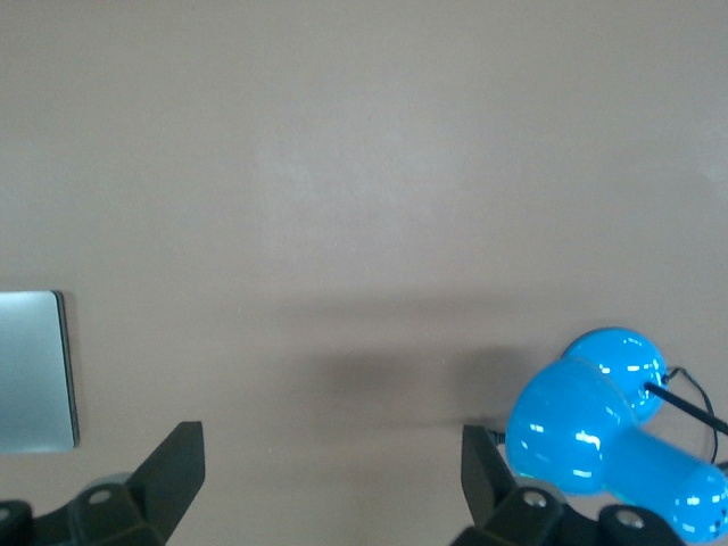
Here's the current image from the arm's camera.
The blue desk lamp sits 24.1cm from the gripper's fingertips.
